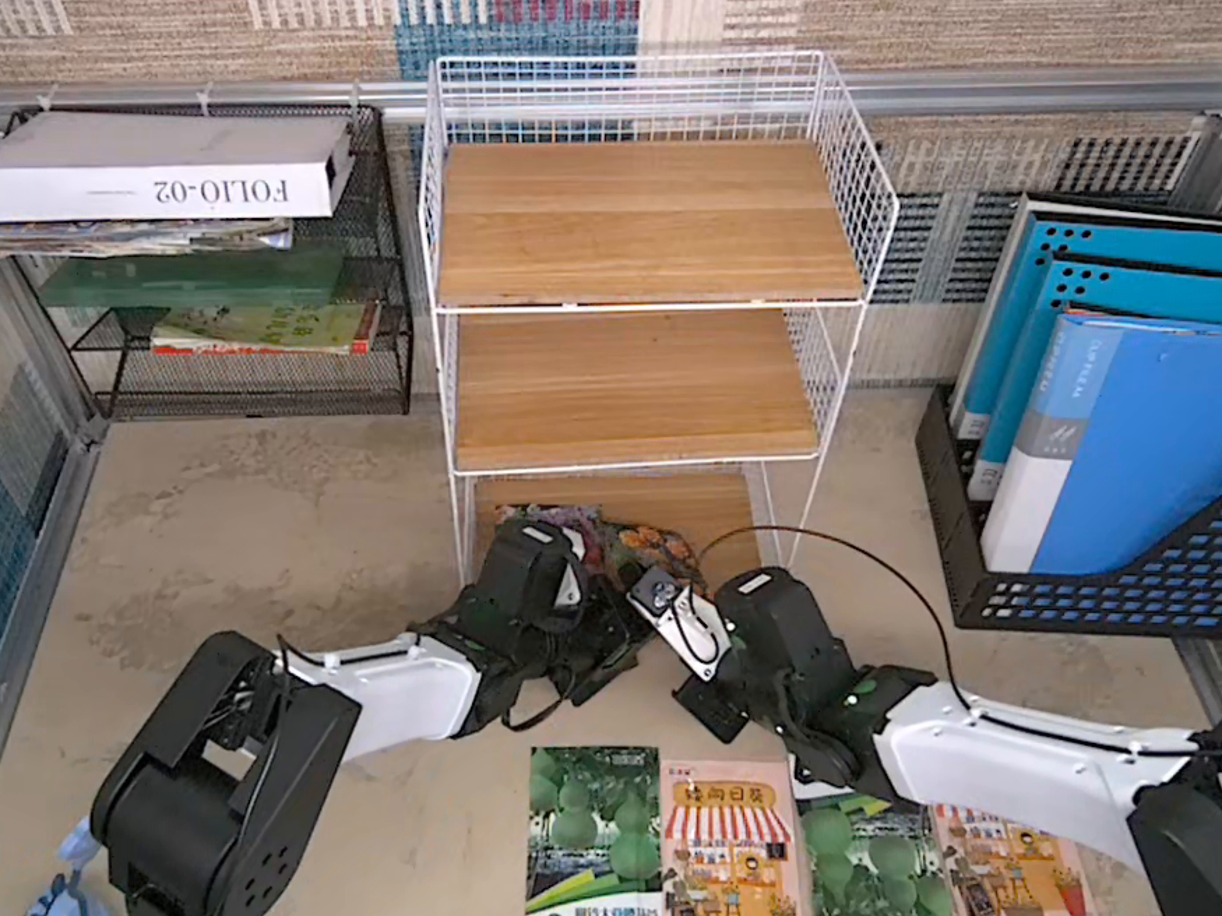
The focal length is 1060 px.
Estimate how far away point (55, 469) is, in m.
1.23
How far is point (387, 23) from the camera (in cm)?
92.0
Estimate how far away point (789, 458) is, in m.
0.85
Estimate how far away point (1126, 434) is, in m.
0.90
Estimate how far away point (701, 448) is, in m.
0.85
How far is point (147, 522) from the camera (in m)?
1.13
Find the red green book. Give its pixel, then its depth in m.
(314, 327), 1.028 m
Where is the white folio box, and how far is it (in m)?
(59, 164), 0.808 m
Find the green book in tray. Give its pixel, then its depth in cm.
(305, 277), 103.3 cm
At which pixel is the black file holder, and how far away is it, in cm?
(1205, 569), 94.0 cm
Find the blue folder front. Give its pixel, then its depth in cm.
(1136, 433), 88.9 cm
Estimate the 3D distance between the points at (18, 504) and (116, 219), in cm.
46.0
